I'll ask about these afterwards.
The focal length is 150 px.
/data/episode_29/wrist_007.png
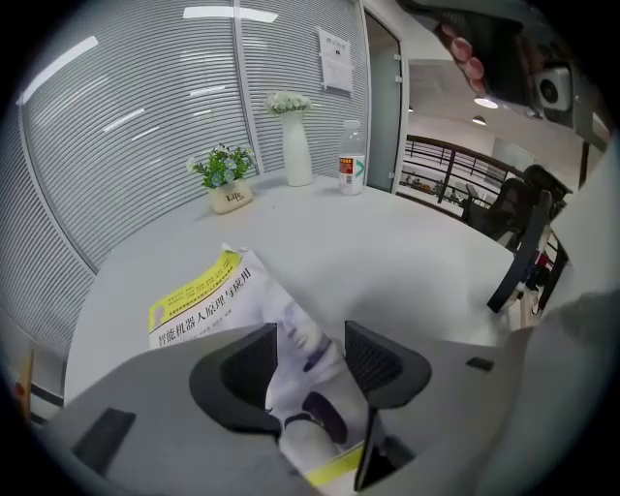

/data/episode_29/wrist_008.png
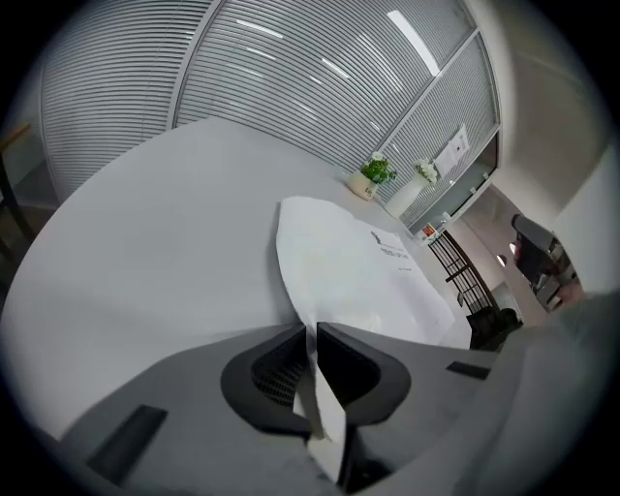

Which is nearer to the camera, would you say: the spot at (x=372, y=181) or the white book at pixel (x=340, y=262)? the white book at pixel (x=340, y=262)
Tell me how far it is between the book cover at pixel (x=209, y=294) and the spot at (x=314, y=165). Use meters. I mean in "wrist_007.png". about 1.079 metres
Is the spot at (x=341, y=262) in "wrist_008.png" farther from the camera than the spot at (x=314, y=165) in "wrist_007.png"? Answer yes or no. no
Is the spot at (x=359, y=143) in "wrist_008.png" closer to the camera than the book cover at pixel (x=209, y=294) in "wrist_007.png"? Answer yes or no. no
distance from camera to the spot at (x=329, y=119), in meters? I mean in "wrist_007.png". about 0.862 metres
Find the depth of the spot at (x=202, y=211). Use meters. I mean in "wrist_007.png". about 0.435 metres
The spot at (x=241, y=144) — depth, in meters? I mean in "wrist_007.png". about 0.631 metres
